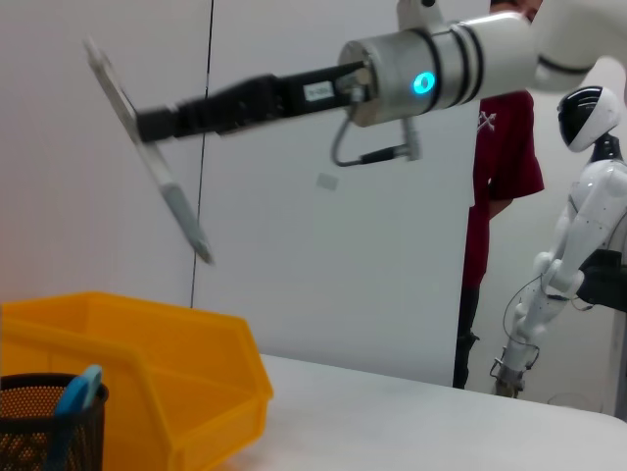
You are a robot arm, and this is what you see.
The distance between the camera and the spot at pixel (195, 324) comes out to 21.3 inches.
The distance between the camera and the spot at pixel (614, 397) comes out to 72.8 inches.
The spot at pixel (39, 277) is at a depth of 30.6 inches.
Of the spot at pixel (60, 443) and the spot at pixel (234, 339), the one farther from the camera is the spot at pixel (234, 339).
In camera coordinates, the spot at pixel (372, 24) has a depth of 33.1 inches.
Relative to the camera, the spot at pixel (85, 125) sits at a depth of 31.3 inches.
The actual distance between the spot at pixel (60, 443) and the spot at pixel (614, 397) is close to 75.1 inches.
